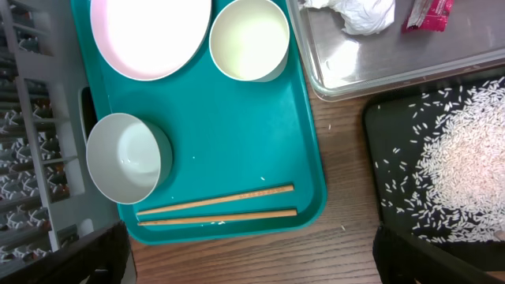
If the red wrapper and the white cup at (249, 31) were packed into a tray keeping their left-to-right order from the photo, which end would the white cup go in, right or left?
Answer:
left
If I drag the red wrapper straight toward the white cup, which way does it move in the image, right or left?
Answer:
left
